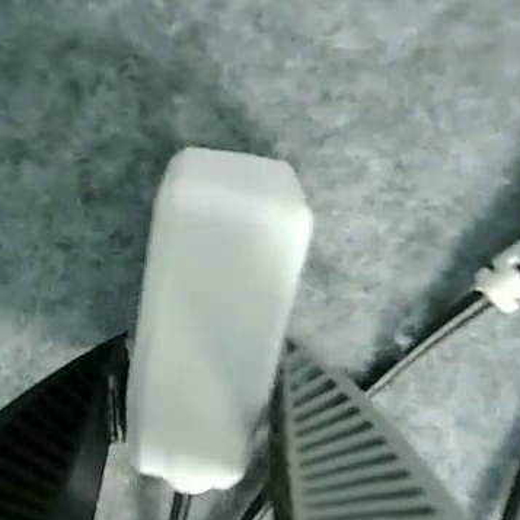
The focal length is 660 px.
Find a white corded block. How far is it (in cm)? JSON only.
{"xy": [232, 217], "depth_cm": 10.4}
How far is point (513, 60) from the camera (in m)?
0.12
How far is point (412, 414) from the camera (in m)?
0.14
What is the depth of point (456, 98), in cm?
12.2
